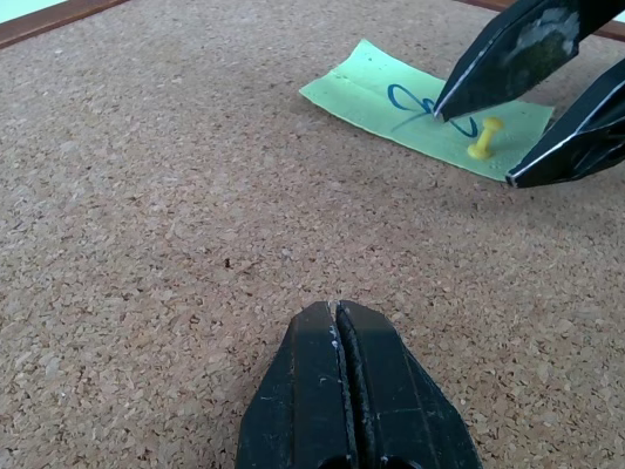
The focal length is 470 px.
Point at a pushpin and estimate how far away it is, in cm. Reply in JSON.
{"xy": [484, 136], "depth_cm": 15.6}
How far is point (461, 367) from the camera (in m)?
0.105
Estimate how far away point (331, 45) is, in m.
0.207
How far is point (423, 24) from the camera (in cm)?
22.9
